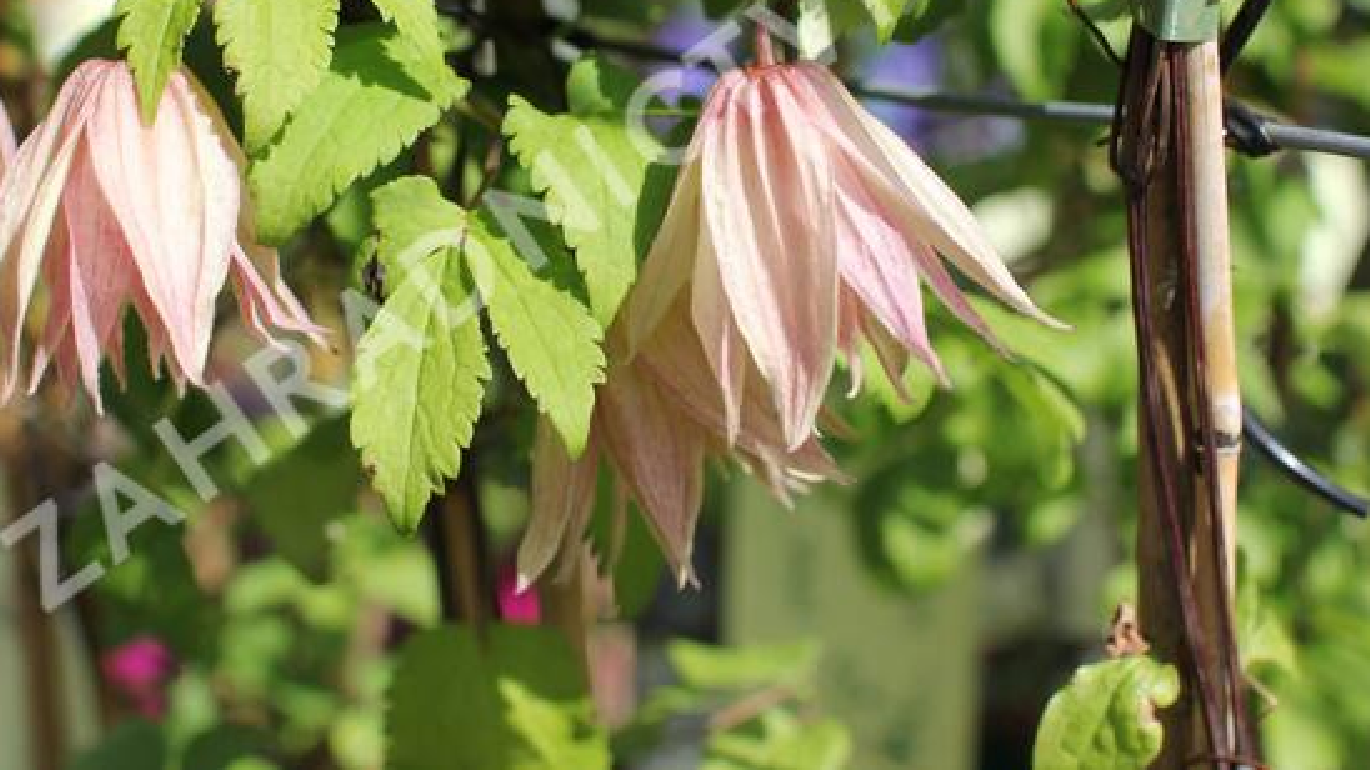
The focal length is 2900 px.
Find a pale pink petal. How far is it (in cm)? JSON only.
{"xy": [773, 243], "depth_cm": 32.7}
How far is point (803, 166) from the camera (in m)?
0.327
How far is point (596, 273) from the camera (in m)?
0.336
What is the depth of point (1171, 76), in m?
0.349
